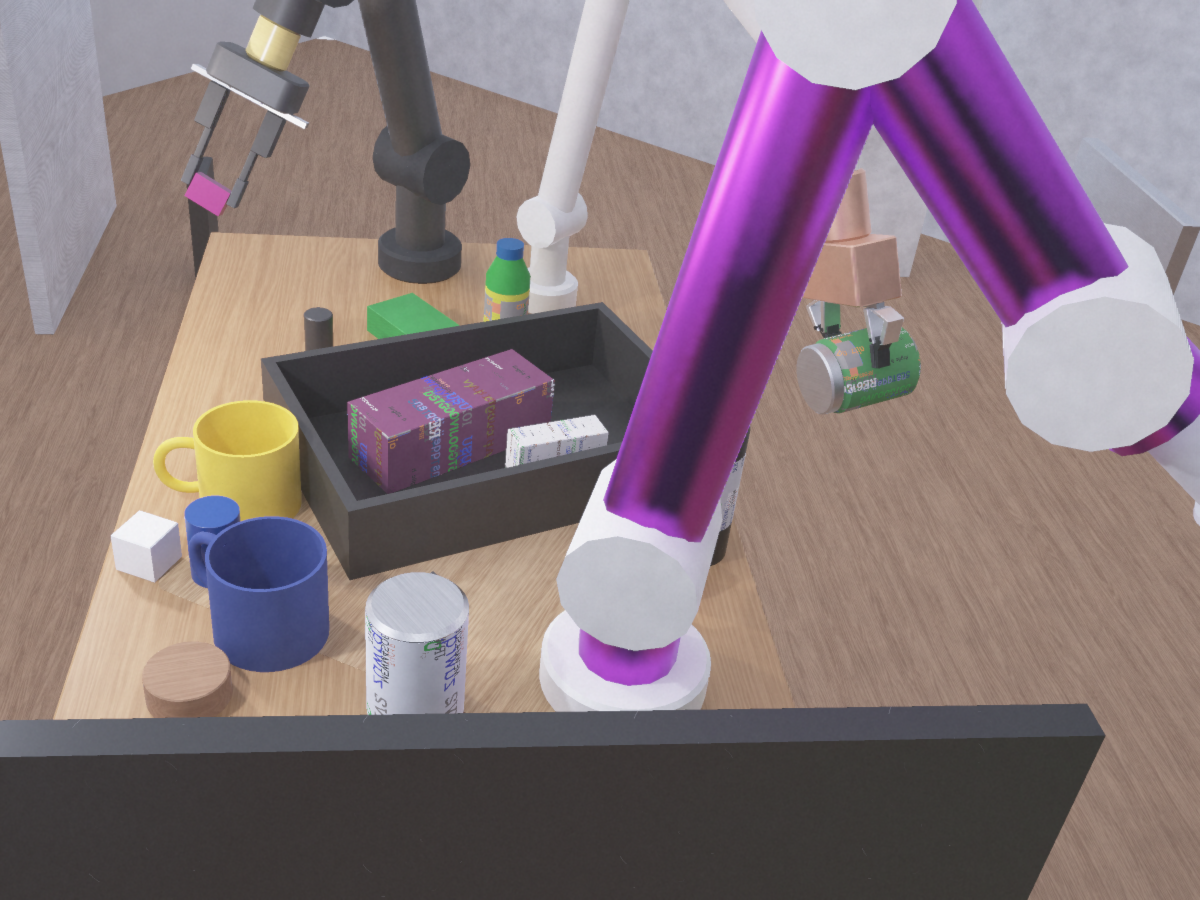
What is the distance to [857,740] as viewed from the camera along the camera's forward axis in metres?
0.56

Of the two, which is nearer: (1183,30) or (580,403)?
(580,403)

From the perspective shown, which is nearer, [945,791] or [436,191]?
[945,791]

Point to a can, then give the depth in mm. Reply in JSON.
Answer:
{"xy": [416, 645], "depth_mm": 870}

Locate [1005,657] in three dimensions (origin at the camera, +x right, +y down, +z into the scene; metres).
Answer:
(0.811, 0.415, 2.490)

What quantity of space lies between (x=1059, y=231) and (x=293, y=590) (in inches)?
23.26

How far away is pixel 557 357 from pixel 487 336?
0.10 m

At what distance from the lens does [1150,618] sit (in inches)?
103.77

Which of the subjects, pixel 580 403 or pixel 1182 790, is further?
pixel 1182 790

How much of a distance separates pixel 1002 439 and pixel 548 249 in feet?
6.68

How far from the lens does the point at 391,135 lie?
144.3cm

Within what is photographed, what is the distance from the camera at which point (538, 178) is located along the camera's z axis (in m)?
4.26

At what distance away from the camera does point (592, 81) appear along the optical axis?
132.2 cm

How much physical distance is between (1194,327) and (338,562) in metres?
3.44

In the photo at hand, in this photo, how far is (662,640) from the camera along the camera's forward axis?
0.90 m

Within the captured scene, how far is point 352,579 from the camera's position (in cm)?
107.3

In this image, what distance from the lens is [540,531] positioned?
3.777ft

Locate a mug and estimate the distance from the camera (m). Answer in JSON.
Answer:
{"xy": [242, 475], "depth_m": 1.073}

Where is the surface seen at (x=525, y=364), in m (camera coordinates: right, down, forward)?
(-0.076, -0.087, 1.263)
